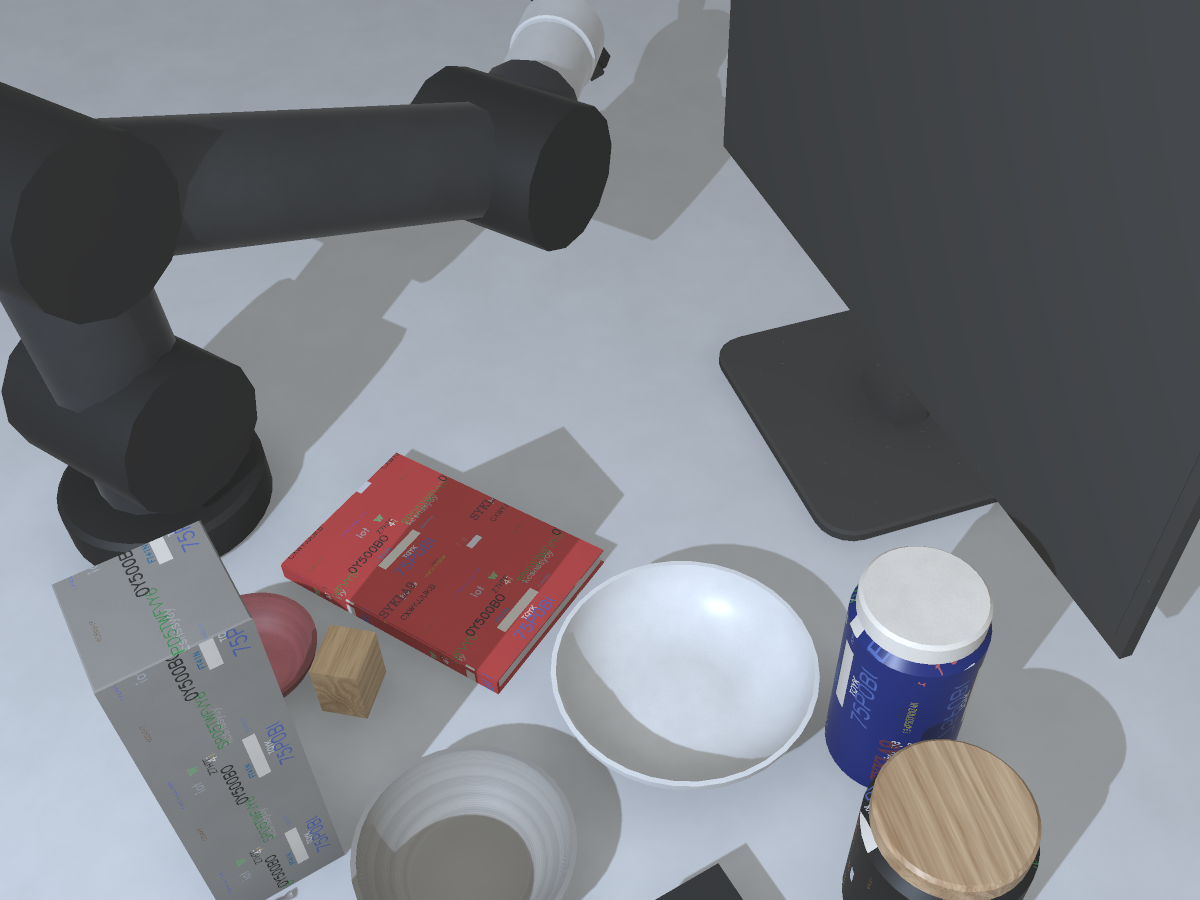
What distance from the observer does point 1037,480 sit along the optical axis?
2.273 feet

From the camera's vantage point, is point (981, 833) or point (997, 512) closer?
point (981, 833)

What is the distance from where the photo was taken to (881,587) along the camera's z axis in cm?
60.9

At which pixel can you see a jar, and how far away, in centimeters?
[944,828], 56.0 centimeters

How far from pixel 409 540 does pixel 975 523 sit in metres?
0.388

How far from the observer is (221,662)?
1.693ft

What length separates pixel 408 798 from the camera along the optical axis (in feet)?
2.197

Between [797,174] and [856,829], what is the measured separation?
0.505 m

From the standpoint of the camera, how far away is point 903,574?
615 mm

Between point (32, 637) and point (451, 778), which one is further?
point (32, 637)

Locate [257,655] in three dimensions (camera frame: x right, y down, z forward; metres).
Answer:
(-0.151, 0.090, 0.526)

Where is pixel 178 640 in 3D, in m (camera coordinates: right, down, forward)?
(-0.177, 0.080, 0.503)

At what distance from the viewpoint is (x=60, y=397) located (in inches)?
28.89

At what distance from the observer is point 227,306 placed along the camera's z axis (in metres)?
1.017

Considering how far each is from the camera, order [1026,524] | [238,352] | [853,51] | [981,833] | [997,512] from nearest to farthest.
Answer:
[981,833]
[1026,524]
[853,51]
[997,512]
[238,352]

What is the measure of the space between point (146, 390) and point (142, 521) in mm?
119

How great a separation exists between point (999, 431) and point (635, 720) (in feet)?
0.917

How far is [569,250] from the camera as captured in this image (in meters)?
1.059
